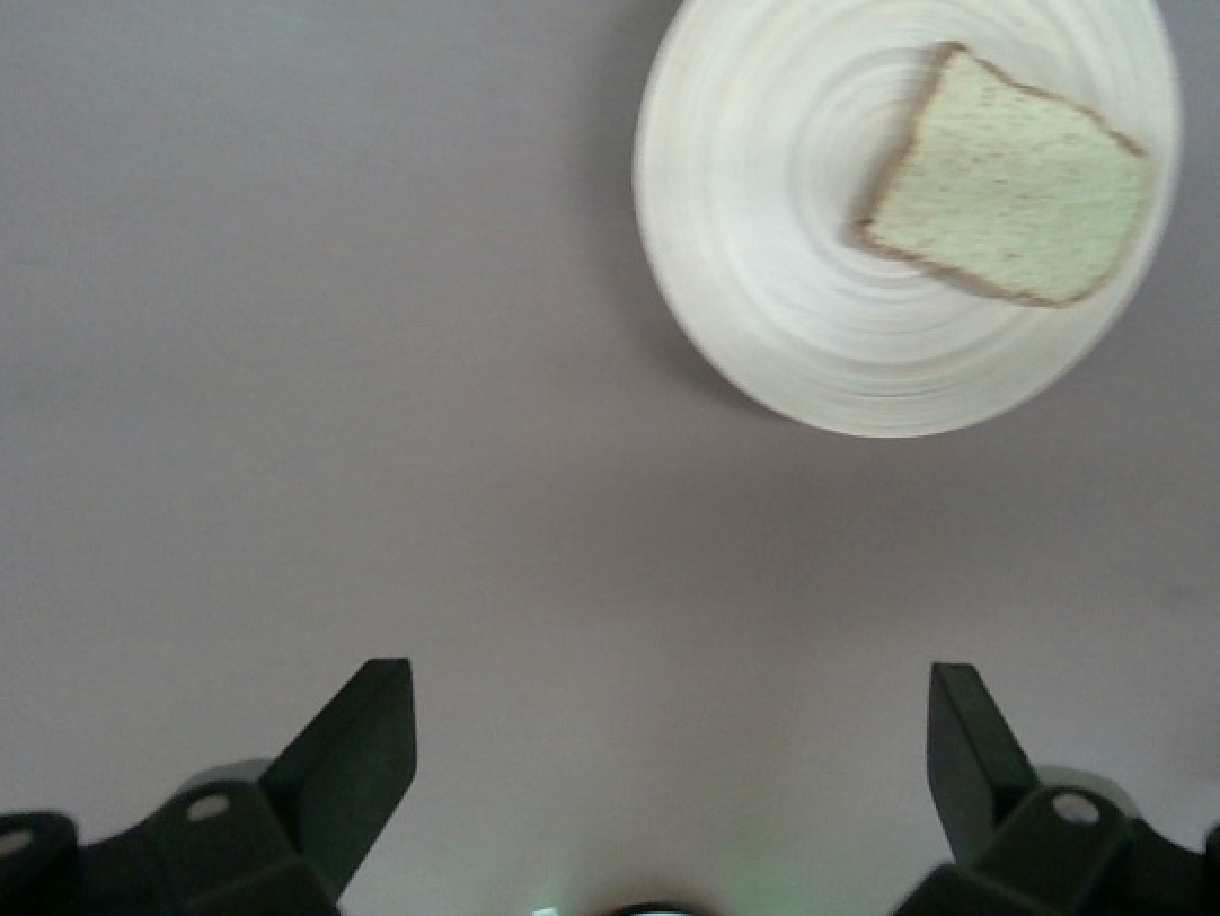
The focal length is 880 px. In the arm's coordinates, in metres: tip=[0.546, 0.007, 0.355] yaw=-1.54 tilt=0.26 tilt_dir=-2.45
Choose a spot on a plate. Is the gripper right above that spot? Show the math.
Plate: at (797, 53)
Going straight down, the gripper lands at: (607, 313)
Error right in the picture ≈ 0.107 m
Error up in the picture ≈ 0.142 m
Picture right, in the arm's axes = (cos(yaw), sin(yaw)) = (cos(-1.54), sin(-1.54)) = (0.031, -1.000)
Picture up, in the arm's axes = (-sin(yaw), cos(yaw)) = (1.000, 0.031)
Move = error right × picture right + error up × picture up = 0.107 × (0.031, -1.000) + 0.142 × (1.000, 0.031) = (0.145, -0.103) m
Goal = tip + move = (0.546, 0.007) + (0.145, -0.103) = (0.691, -0.096) m
Distance to move = √(0.145² + (-0.103)²) = 0.178 m
Lined up (within 0.02 m)? 0.178 ≥ 0.02, so no
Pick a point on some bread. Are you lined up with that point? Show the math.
Bread: at (1013, 192)
Going straight down, the gripper lands at: (607, 313)
Error right in the picture ≈ 0.229 m
Error up in the picture ≈ 0.066 m
Picture right, in the arm's axes = (cos(yaw), sin(yaw)) = (cos(-1.54), sin(-1.54)) = (0.031, -1.000)
Picture up, in the arm's axes = (-sin(yaw), cos(yaw)) = (1.000, 0.031)
Move = error right × picture right + error up × picture up = 0.229 × (0.031, -1.000) + 0.066 × (1.000, 0.031) = (0.073, -0.227) m
Goal = tip + move = (0.546, 0.007) + (0.073, -0.227) = (0.619, -0.220) m
Distance to move = √(0.073² + (-0.227)²) = 0.238 m
Lined up (within 0.02 m)? 0.238 ≥ 0.02, so no
